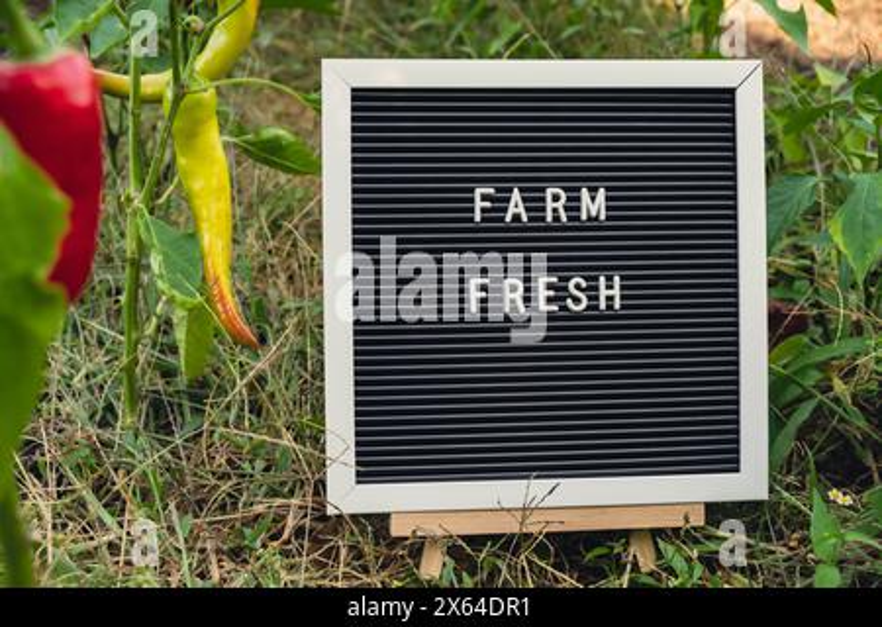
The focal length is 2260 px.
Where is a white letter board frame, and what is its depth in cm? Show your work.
Location: (342, 283)
Edges: (467, 63), (616, 502)
Apparent size = √((616 - 467)² + (502 - 63)²) = 464 px
Real size ≈ 26.5 cm
Distance = focal length × real size / apparent size = 2260 × 26.5 / 464 = 129.1 cm
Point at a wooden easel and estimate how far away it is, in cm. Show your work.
Location: (543, 524)
Edges: (391, 531), (700, 520)
Apparent size = √((700 - 391)² + (531 - 520)²) = 309 px
Real size ≈ 17.7 cm
Distance = focal length × real size / apparent size = 2260 × 17.7 / 309 = 129.5 cm
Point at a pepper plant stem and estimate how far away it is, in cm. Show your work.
Location: (132, 251)
Edges: (128, 424), (136, 51)
Apparent size = √((136 - 128)² + (424 - 51)²) = 373 px
Real size ≈ 21.9 cm
Distance = focal length × real size / apparent size = 2260 × 21.9 / 373 = 132.7 cm
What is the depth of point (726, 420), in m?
1.320
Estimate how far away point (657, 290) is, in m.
1.310
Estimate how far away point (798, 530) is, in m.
1.356
